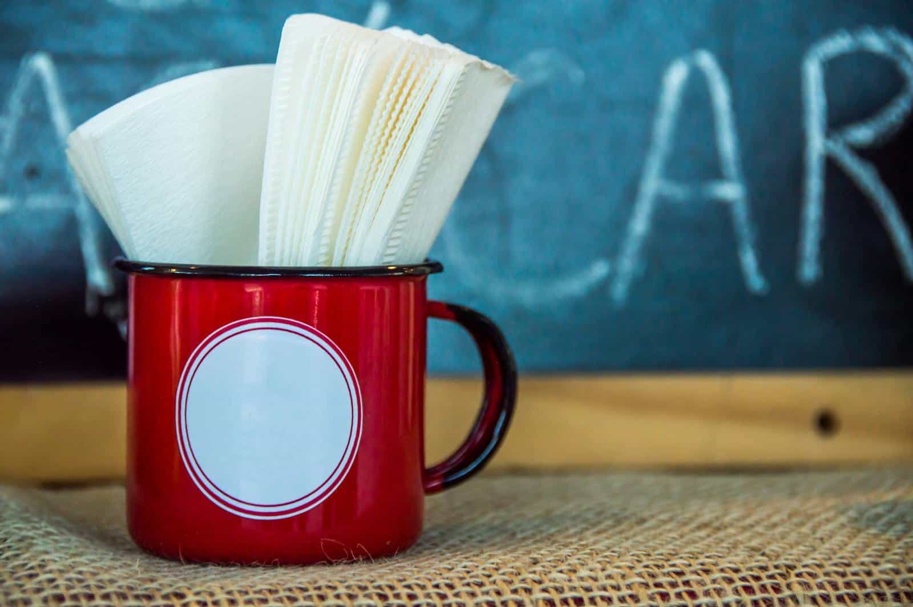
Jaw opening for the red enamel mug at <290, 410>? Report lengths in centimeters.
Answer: Approx. 8.1cm.
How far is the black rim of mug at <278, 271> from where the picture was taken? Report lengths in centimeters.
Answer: Approx. 38.1cm.
